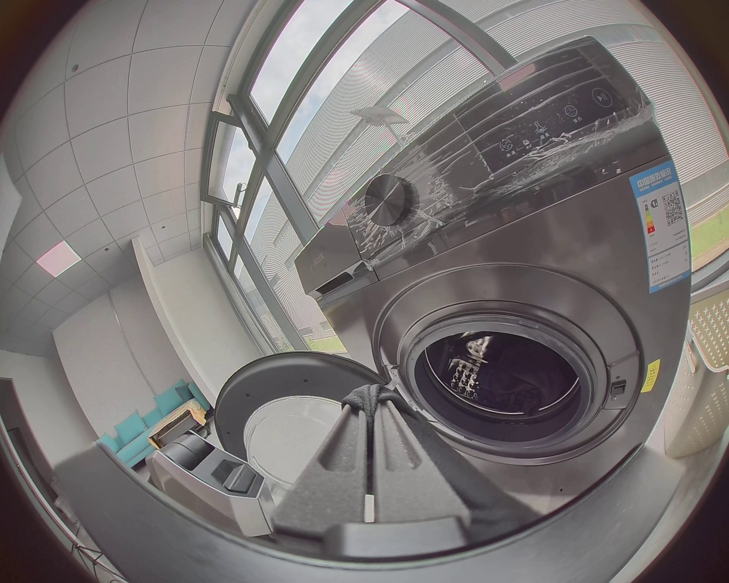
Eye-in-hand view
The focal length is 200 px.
Compute the depth of the surface at (314, 274) in camera coordinates. I need it in inches. -> 15.0 in.
For this image, determine the depth of the surface at (464, 401). I need it in inches. -> 15.5 in.
distance camera the surface at (220, 243)
I need it in inches. -> 126.4 in.
Could you tell me how far apart the surface at (474, 191) and the surface at (220, 243) really are in inches? -> 167.9 in.
I want to know how far the surface at (435, 125) is from the camera. I need it in inches. -> 6.0 in.
Estimate the distance between the camera and the surface at (474, 191). I need it in inches. -> 6.0 in.
